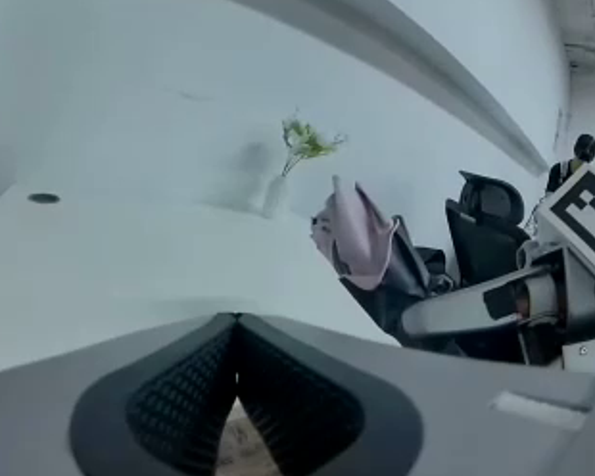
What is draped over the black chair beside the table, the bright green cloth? The cloth is pink, not green.
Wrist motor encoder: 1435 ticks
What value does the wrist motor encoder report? The wrist motor encoder reports 1435 ticks.
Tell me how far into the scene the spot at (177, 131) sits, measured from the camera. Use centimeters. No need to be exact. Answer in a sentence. It's about 64 cm away.
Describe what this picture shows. A gripper with dark ribbed fingers is in front of a white table holding a vase of greenery, with black office chairs and other equipment off to the right.
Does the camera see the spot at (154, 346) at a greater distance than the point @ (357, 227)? No.
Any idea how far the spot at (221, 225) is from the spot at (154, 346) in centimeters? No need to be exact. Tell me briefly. Roughly 59 cm in a straight line.
